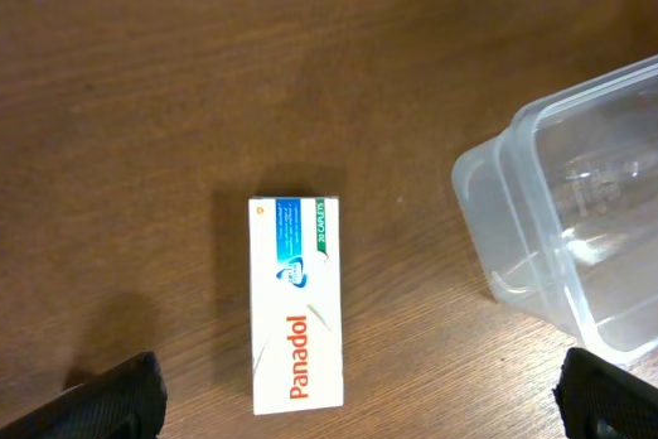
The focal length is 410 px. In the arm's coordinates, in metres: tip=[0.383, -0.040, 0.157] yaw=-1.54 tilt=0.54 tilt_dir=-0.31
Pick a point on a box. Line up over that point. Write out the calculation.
Box: at (295, 302)
Going straight down, the gripper lands at: (313, 299)
Gap right in the image: about -0.010 m
Gap up in the image: about -0.002 m
Image right, in the arm's axes = (cos(yaw), sin(yaw)) = (cos(-1.54), sin(-1.54)) = (0.031, -1.000)
Image up, in the arm's axes = (-sin(yaw), cos(yaw)) = (1.000, 0.031)
Move = gap right * image right + gap up * image up = -0.010 * (0.031, -1.000) + (-0.002) * (1.000, 0.031) = (-0.002, 0.010) m
Target = tip + move = (0.383, -0.040) + (-0.002, 0.010) = (0.381, -0.030) m
Distance to move = sqrt((-0.002)^2 + 0.010^2) = 0.010 m
Already lined up (within 0.02 m)? 0.010 < 0.02, so yes
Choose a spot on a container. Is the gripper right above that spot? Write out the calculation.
Container: at (618, 227)
Going straight down, the gripper lands at: (313, 299)
Gap right in the image: about 0.234 m
Gap up in the image: about 0.047 m
Image right, in the arm's axes = (cos(yaw), sin(yaw)) = (cos(-1.54), sin(-1.54)) = (0.031, -1.000)
Image up, in the arm's axes = (-sin(yaw), cos(yaw)) = (1.000, 0.031)
Move = gap right * image right + gap up * image up = 0.234 * (0.031, -1.000) + 0.047 * (1.000, 0.031) = (0.054, -0.233) m
Target = tip + move = (0.383, -0.040) + (0.054, -0.233) = (0.437, -0.273) m
Distance to move = sqrt(0.054^2 + (-0.233)^2) = 0.239 m
Lined up (within 0.02 m)? 0.239 >= 0.02, so no
